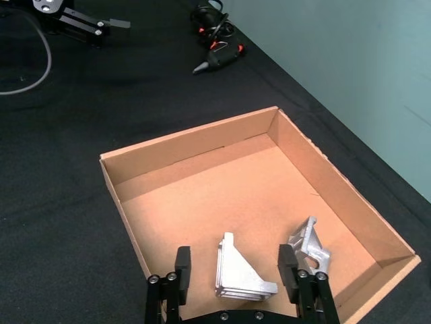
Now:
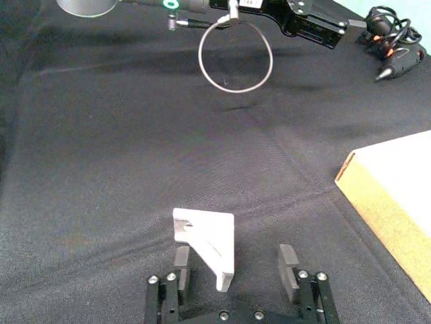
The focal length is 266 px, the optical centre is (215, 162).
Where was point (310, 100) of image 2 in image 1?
[116, 96]
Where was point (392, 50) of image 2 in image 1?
[215, 42]
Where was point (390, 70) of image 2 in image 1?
[206, 64]
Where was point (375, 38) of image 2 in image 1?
[200, 30]
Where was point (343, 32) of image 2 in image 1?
[100, 32]
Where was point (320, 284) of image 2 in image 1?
on the gripper
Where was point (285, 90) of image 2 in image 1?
[93, 85]
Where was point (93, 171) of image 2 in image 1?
out of view
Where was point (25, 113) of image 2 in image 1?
out of view
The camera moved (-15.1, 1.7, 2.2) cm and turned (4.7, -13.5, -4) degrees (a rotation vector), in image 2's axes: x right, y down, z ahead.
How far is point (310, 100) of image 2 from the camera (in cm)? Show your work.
Same point in image 1: (116, 96)
Lens distortion: small
Without the rotation = (116, 96) rotated by (-4.7, 13.5, 4) degrees = (187, 118)
Shift in x = 187 - 310 = -123 px
Pixels from centre = 187 - 215 = -28 px
Depth = (focal length * move right - pixels from centre * move ahead) / shift = (266 * (-15.1) - (-28) * 2.2) / (-123) = (-4016.6 - (-61.6)) / (-123) = -3955 / (-123) = 32.2 cm
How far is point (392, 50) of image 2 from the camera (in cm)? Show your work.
Same point in image 1: (215, 42)
Lens distortion: small
Without the rotation = (215, 42) rotated by (-4.7, 13.5, 4) degrees = (286, 67)
Shift in x = 286 - 392 = -106 px
Pixels from centre = 286 - 215 = 71 px
Depth = (focal length * move right - pixels from centre * move ahead) / shift = (266 * (-15.1) - 71 * 2.2) / (-106) = (-4016.6 - 156.2) / (-106) = -4172.8 / (-106) = 39.4 cm
